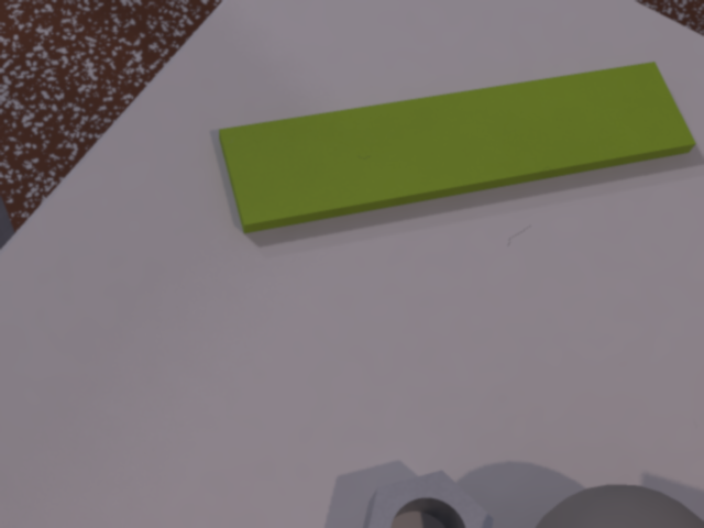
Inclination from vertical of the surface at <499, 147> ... 90 deg
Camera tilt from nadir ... 28 deg
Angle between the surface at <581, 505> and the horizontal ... 62 deg
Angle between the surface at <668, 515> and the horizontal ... 36 deg
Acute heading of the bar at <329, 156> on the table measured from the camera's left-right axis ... 16 deg
